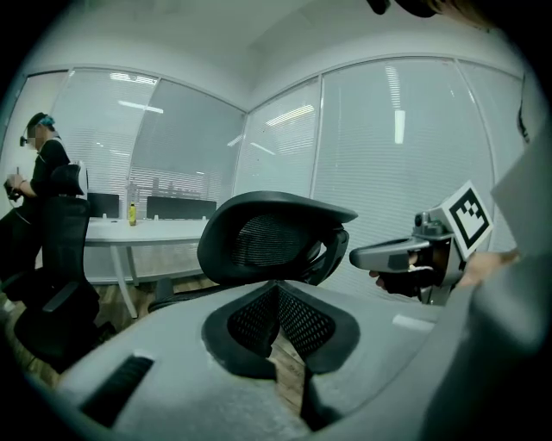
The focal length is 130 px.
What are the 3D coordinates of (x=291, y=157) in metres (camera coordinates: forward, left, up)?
(1.088, -0.133, 0.544)

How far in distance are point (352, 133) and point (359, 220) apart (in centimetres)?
61.5

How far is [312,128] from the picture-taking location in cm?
95.1

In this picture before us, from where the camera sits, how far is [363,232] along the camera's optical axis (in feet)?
2.353

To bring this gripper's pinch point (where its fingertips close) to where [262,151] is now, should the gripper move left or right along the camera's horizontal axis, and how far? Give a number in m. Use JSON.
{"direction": "left", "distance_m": 0.168}

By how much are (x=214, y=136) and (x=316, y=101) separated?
1.257m

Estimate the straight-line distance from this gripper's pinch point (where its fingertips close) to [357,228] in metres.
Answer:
0.805

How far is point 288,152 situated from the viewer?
1.113 metres

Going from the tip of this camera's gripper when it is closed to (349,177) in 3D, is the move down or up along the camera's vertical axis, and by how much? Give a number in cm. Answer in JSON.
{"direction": "up", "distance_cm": 32.8}

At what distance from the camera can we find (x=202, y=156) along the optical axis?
136.2 centimetres

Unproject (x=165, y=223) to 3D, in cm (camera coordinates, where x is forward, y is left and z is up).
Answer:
(107.2, 112.4, -5.4)

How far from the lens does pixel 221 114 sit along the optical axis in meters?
1.380

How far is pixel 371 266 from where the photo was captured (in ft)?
0.409

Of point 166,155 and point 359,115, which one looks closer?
point 359,115

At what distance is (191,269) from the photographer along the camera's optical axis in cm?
158.7

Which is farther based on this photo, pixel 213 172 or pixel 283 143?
pixel 213 172

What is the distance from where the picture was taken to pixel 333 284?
2.699 ft

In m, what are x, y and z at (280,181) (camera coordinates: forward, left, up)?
(1.166, -0.034, 0.340)

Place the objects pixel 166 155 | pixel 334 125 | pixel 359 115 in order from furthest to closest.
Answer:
pixel 166 155, pixel 334 125, pixel 359 115

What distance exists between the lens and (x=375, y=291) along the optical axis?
25.11 inches

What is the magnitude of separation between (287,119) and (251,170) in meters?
0.686

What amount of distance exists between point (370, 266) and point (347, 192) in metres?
0.786

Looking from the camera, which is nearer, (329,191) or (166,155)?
(329,191)

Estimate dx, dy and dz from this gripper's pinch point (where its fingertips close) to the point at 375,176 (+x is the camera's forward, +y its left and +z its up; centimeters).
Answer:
(55.8, -59.8, 31.3)

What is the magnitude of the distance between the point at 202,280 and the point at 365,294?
1.829 metres

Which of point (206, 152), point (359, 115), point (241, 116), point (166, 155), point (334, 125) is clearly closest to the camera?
point (359, 115)

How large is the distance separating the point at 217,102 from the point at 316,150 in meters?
1.521
